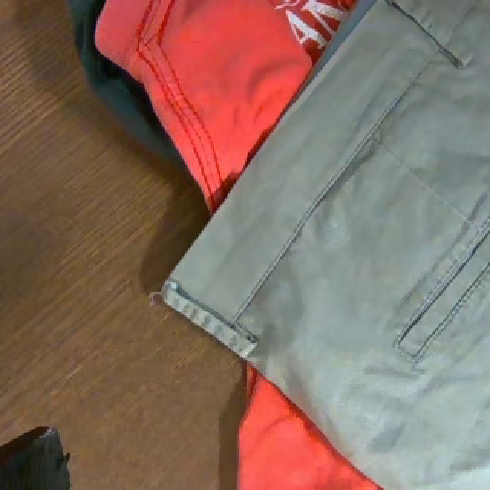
Looking at the gripper, is the red garment seen at [218, 62] off to its left or its right?
A) left
B) right
A) left
Compute the x-y correction (end-effector frame, no approach) needed to point the gripper at the black fabric seen at [120, 91].
A) right 7.7 cm; up 5.4 cm
B) left 7.7 cm; up 5.4 cm
C) left 7.7 cm; down 5.4 cm
D) right 7.7 cm; down 5.4 cm
B) left 7.7 cm; up 5.4 cm
fingertips—the khaki-grey trousers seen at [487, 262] distance?
A) 9.1 cm
B) 17.5 cm
B) 17.5 cm
how much further forward from the jaw tips to the black fabric seen at [120, 91]
A) 24.8 cm
B) 15.4 cm
B) 15.4 cm
What is the vertical displacement of the red garment seen at [218, 62] from the gripper axis in the end effector's frame?
A) up 6.6 cm
B) down 6.6 cm
A) up 6.6 cm
